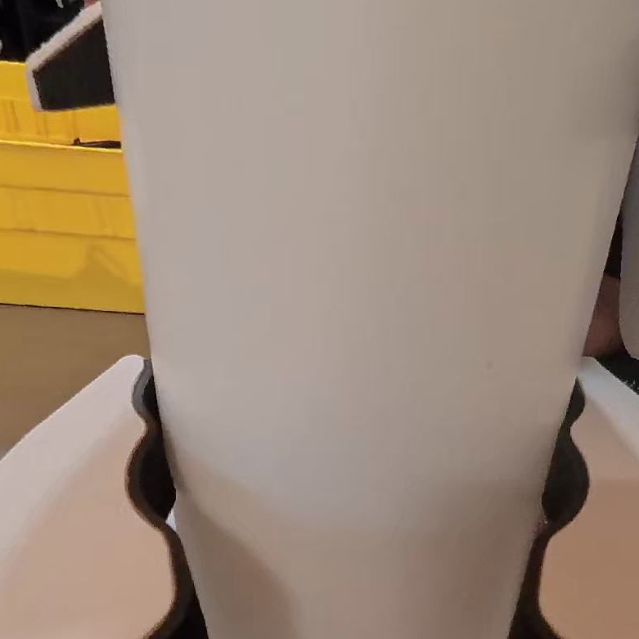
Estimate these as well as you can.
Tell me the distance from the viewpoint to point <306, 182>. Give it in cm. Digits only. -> 7.5
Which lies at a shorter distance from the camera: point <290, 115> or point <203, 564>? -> point <290, 115>
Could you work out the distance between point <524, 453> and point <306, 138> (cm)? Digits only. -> 5.5
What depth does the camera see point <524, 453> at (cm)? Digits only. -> 9.6
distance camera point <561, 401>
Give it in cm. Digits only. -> 9.9
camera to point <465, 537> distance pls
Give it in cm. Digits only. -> 9.7
